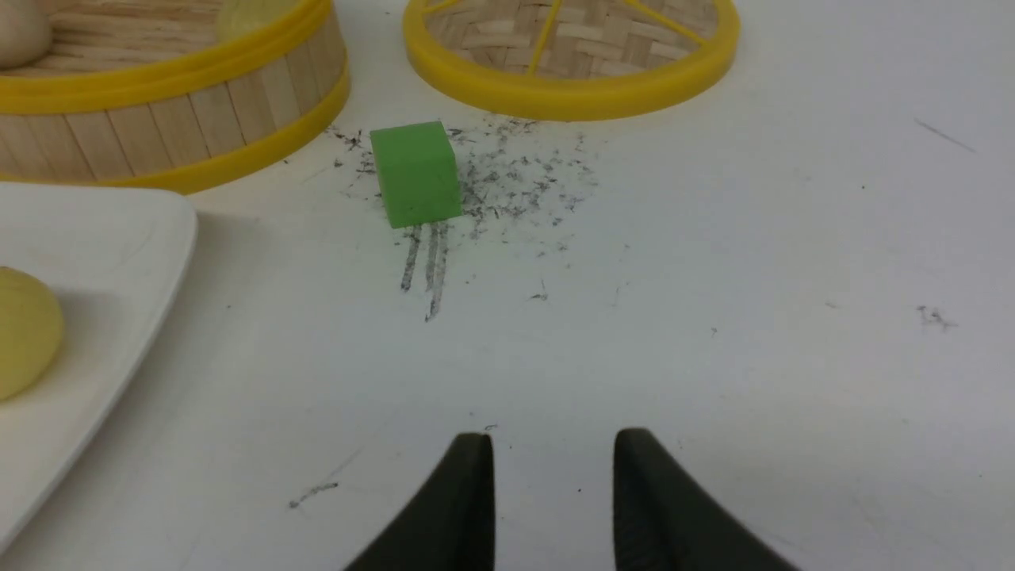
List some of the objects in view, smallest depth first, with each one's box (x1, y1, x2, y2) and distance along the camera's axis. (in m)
yellow round food: [0, 266, 64, 400]; 0.255 m
white plate: [0, 183, 197, 552]; 0.314 m
bamboo steamer basket: [0, 0, 350, 194]; 0.321 m
green cube: [370, 121, 462, 228]; 0.326 m
bamboo steamer basket: [403, 0, 740, 121]; 0.419 m
woven bamboo lid: [426, 0, 718, 79]; 0.428 m

